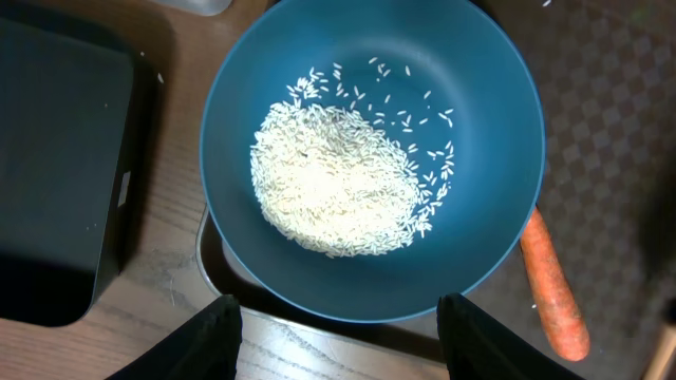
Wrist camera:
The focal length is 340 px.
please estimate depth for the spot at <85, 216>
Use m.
0.240
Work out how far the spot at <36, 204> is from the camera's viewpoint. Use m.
0.237
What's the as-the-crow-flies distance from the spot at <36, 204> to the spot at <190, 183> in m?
0.107
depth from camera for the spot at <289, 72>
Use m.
0.224
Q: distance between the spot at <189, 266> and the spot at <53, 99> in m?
0.144
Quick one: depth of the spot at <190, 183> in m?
0.244
